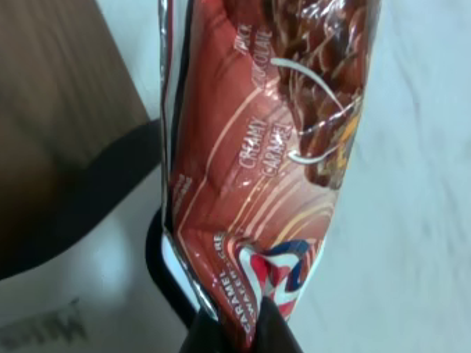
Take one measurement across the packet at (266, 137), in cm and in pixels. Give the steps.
Real size ≈ 3.4 cm
Opposite edges: (164, 137), (353, 137)
Apparent size = 353 − 164 = 189 px
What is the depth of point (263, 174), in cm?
7.7
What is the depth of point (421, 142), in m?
0.21
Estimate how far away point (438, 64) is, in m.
0.20
